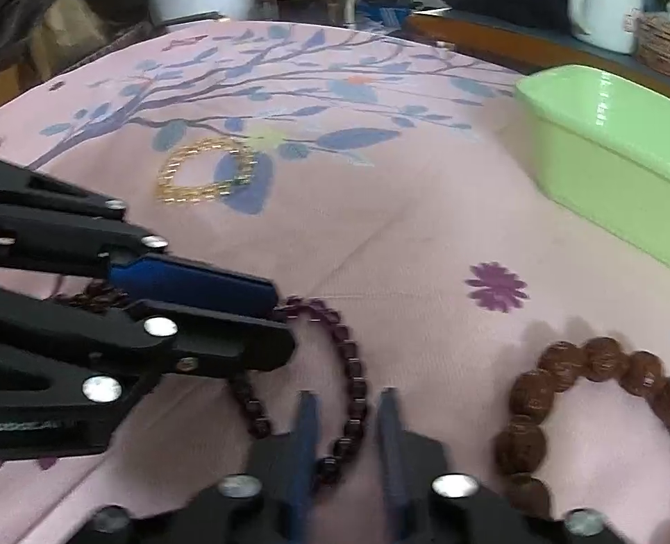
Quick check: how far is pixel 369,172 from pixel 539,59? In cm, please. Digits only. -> 31.7
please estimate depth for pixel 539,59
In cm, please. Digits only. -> 38.6
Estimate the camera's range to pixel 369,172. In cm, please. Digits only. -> 22.5
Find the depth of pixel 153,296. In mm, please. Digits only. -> 128
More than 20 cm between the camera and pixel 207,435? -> No
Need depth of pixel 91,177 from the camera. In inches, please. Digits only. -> 9.8
